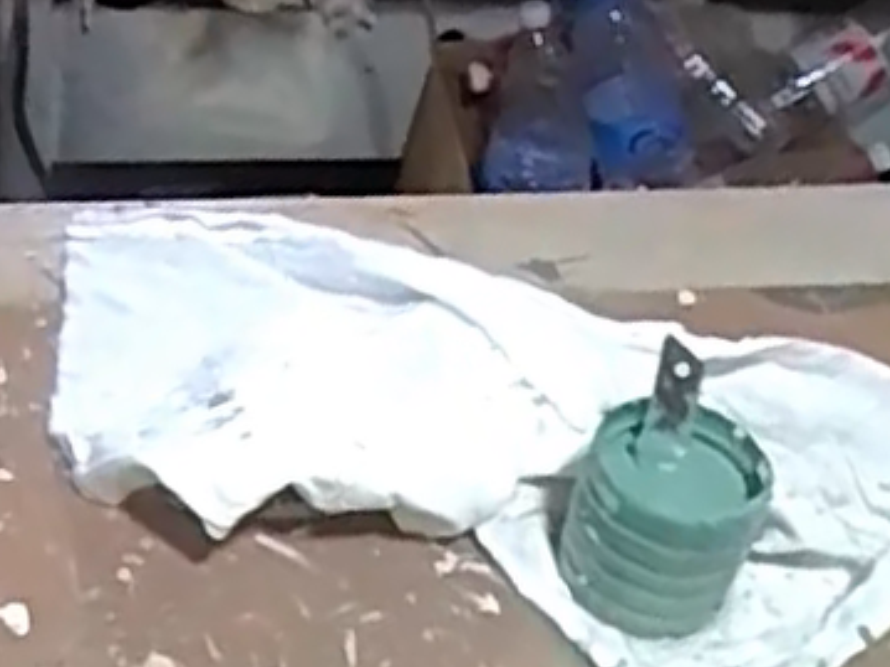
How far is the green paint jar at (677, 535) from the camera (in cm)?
56.4
